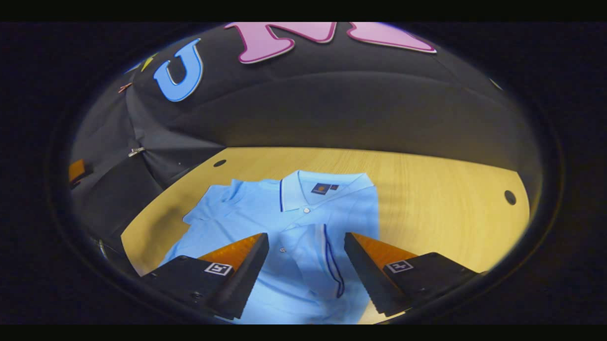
Q: Pixel (335, 287) is how far from the light blue shirt near (288, 225)?
A: 13.5 cm
Q: Please determine how far apart pixel (373, 165) and pixel (230, 275) are.
A: 34.5 cm
Q: Estimate the true distance between pixel (187, 145) and pixel (299, 284).
A: 69.4 cm
Q: What is the true 3D distance from pixel (397, 209) to pixel (368, 90)?
A: 25.4 cm
